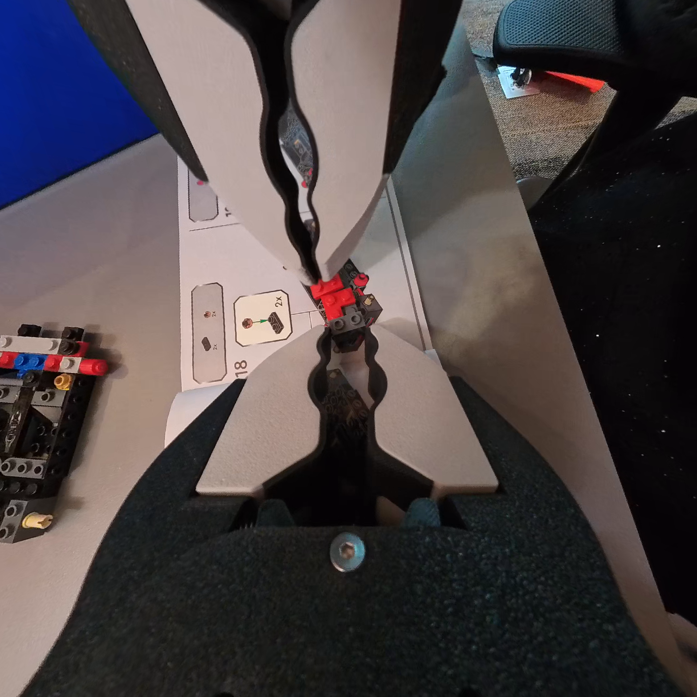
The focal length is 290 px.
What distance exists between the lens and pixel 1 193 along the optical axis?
175 mm

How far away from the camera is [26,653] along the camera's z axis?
0.12 meters

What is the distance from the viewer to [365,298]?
0.506 feet

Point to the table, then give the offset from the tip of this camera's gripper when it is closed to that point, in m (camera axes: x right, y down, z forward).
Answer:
(94, 245), offset (-0.150, -0.053, 0.028)

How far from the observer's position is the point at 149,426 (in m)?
0.14

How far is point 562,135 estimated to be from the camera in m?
1.03

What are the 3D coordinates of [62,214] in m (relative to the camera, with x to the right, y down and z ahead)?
(-0.175, -0.082, 0.179)

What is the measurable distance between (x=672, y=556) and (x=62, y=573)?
28.3 cm

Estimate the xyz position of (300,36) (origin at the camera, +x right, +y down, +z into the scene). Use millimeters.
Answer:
(-11, -74, 70)

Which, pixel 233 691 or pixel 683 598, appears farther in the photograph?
pixel 683 598

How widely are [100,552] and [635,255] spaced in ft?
0.85

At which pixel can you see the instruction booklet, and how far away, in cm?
(226,264), 16.4 cm

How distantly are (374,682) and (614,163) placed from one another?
34.6cm

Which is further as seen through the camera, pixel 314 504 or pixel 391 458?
pixel 314 504

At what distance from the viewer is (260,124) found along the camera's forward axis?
0.08 meters

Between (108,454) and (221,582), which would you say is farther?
(108,454)

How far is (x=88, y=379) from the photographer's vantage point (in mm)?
148

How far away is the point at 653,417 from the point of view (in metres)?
0.14

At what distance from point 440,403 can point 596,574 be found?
4.4 centimetres
